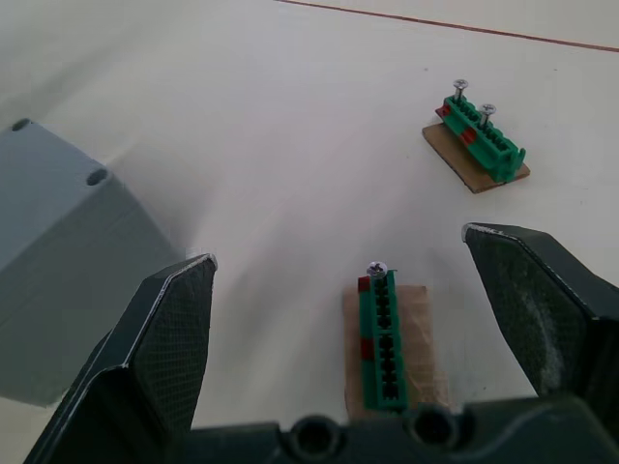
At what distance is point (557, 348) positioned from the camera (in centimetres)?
6.6

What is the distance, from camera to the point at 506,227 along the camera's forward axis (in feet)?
0.294

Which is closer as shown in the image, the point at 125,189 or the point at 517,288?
the point at 517,288

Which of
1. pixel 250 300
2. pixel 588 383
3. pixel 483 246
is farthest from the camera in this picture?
pixel 250 300

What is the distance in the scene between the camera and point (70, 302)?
11.5cm

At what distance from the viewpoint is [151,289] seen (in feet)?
0.242

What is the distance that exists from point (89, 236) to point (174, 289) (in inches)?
2.07

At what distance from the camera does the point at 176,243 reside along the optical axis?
16.1cm

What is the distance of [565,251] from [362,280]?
2.63 inches

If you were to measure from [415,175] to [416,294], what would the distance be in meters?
0.068

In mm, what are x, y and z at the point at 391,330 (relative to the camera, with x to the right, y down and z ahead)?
(25, 31, 114)

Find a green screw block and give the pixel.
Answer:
(387,338)

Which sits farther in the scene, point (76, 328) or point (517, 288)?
point (76, 328)

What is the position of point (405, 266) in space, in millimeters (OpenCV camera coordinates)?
(37, 14, 146)

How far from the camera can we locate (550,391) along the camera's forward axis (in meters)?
0.067

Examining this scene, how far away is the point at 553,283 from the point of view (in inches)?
2.57

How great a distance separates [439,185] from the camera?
0.556ft

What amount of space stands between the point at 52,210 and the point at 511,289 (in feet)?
0.391
